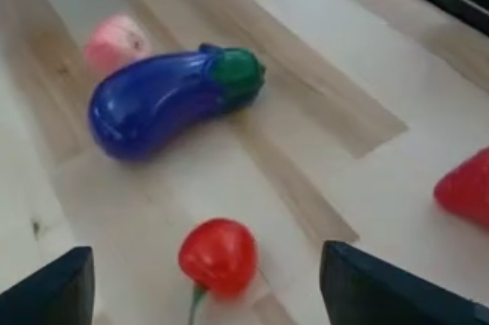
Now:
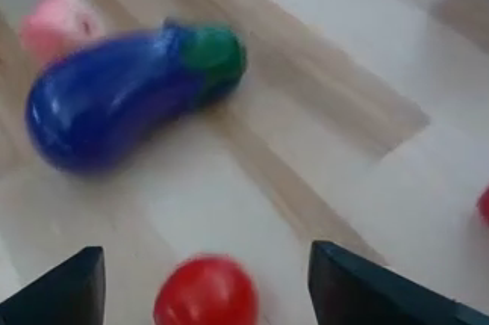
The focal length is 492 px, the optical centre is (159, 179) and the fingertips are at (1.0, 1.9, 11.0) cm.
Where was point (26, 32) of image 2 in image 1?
[89, 48]
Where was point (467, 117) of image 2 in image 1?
[436, 126]
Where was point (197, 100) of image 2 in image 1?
[222, 107]
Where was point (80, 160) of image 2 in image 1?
[127, 150]
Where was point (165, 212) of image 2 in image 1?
[190, 191]
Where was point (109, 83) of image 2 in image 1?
[153, 91]
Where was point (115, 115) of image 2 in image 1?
[157, 116]
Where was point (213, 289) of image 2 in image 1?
[222, 243]
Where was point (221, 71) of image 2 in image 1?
[243, 85]
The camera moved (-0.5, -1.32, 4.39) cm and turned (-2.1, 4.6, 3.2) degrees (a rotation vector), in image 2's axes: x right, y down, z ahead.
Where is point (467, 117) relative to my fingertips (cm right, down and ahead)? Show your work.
In image 1: (436, 126)
Lens distortion: small
Corrected for the turn = (436, 126) rotated by (2.1, -4.6, -3.2) degrees = (384, 96)
Disparity in x = 384 - 467 = -83 px
Pixels from centre = 384 - 159 = 225 px
Depth = (focal length · move right - pixels from centre · move ahead) / disparity = (492 · (-0.5) - 225 · 4.39) / (-83) = (-246 - 987.75) / (-83) = -1233.75 / (-83) = 14.9 cm
Right of the camera = (x - centre x) · depth / focal length = (467 - 159) · 14.9 / 492 = 9.3 cm
Down from the camera = (y - centre y) · depth / focal length = (117 - 179) · 14.9 / 492 = -1.9 cm
Offset = (right, down, depth) - fingertips = (9.3, -1.9, 14.9) - (1.0, 1.9, 11.0) = (8.3, -3.8, 3.9) cm
If I closed now, would that point be between the fingertips? no
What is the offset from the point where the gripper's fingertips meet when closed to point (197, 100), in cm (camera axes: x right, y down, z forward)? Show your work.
In image 1: (222, 107)
Lens distortion: small
Corrected for the turn = (222, 107) rotated by (2.1, -4.6, -3.2) degrees = (178, 87)
Disparity in x = 178 - 197 = -19 px
Pixels from centre = 178 - 159 = 19 px
Depth = (focal length · move right - pixels from centre · move ahead) / disparity = (492 · (-0.5) - 19 · 4.39) / (-19) = (-246 - 83.41) / (-19) = -329.41 / (-19) = 17.3 cm
Right of the camera = (x - centre x) · depth / focal length = (197 - 159) · 17.3 / 492 = 1.3 cm
Down from the camera = (y - centre y) · depth / focal length = (100 - 179) · 17.3 / 492 = -2.8 cm
Offset = (right, down, depth) - fingertips = (1.3, -2.8, 17.3) - (1.0, 1.9, 11.0) = (0.3, -4.7, 6.3) cm
If I closed now, would that point be between the fingertips? no
